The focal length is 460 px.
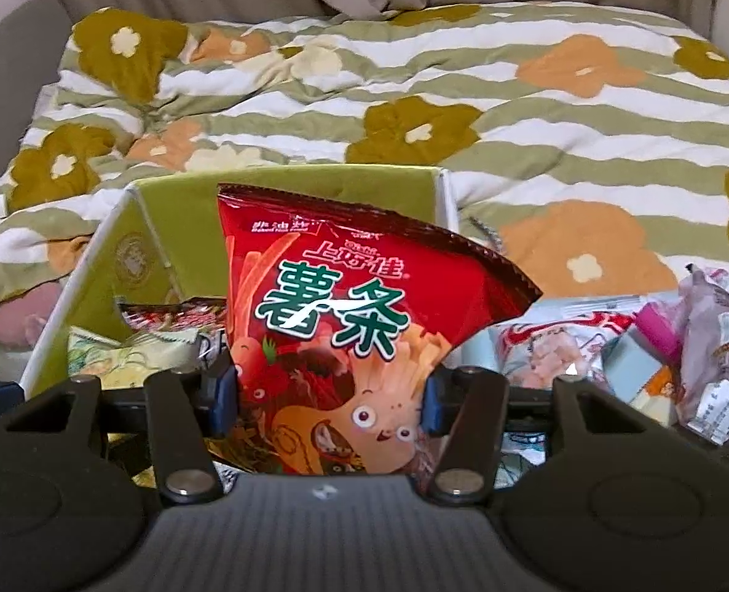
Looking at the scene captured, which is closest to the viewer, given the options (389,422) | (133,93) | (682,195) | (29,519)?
(29,519)

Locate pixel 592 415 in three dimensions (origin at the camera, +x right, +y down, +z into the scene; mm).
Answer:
(47, 25, 83)

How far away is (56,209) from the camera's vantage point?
70.2 centimetres

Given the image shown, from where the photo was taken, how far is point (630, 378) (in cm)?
29.9

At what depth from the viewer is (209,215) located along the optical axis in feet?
1.124

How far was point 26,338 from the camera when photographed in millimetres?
656

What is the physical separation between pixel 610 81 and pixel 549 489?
0.937 m

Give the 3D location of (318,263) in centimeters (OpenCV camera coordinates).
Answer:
(-1.3, -0.9, 12.6)

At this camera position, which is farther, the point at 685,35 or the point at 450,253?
the point at 685,35

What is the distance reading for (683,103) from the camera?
68.6 cm

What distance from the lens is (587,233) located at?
592 millimetres

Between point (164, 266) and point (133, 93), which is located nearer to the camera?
point (164, 266)

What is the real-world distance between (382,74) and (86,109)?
28.77 inches

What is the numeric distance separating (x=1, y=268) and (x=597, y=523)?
2.906ft

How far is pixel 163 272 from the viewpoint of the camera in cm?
36.8

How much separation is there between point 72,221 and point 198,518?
840 millimetres

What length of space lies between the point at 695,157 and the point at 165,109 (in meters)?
1.130

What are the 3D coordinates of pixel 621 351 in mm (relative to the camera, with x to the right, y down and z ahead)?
(200, 48, 315)

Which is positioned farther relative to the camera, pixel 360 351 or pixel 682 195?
pixel 682 195

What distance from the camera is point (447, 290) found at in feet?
0.400

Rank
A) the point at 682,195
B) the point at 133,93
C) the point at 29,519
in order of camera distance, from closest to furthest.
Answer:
1. the point at 29,519
2. the point at 682,195
3. the point at 133,93

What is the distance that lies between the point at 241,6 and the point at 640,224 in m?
1.258

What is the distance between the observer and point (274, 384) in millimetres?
117
